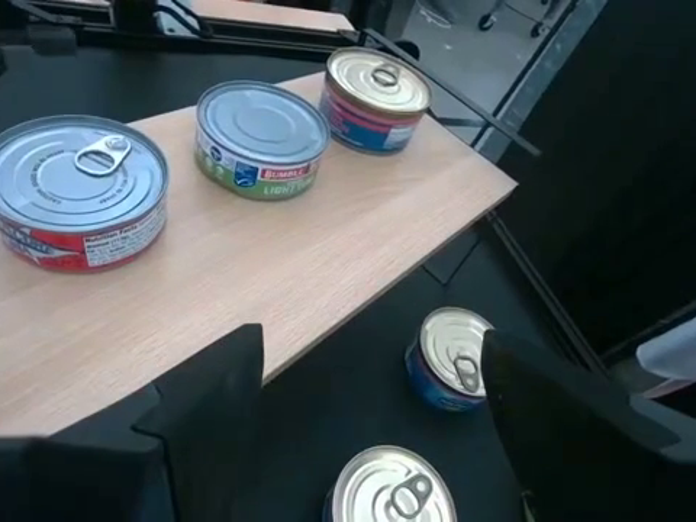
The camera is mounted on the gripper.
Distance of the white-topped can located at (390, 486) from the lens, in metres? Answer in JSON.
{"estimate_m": 0.314}
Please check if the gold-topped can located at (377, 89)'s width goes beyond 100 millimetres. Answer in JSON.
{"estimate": false}
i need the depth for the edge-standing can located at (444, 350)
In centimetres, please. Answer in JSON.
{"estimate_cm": 40.0}
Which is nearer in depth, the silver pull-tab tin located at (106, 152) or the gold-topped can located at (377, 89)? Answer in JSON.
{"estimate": "silver pull-tab tin"}
